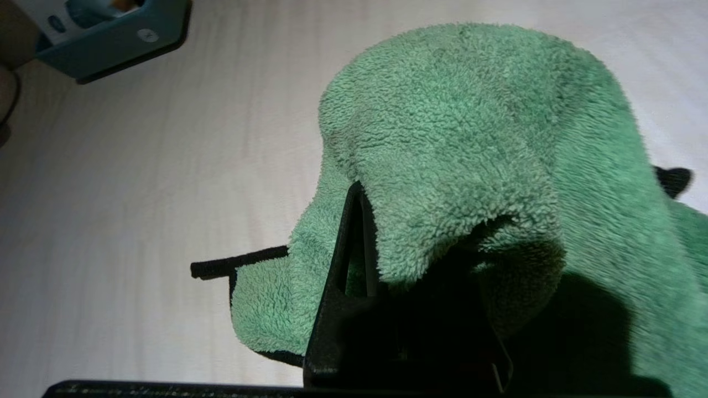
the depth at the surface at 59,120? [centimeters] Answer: 30.5 centimeters
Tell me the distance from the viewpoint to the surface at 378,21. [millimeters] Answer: 219 millimeters
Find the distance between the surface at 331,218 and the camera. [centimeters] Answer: 12.1 centimeters
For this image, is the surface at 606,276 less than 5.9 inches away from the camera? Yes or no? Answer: yes
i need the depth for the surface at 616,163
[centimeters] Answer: 10.3 centimeters
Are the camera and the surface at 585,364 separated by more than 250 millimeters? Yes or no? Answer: no
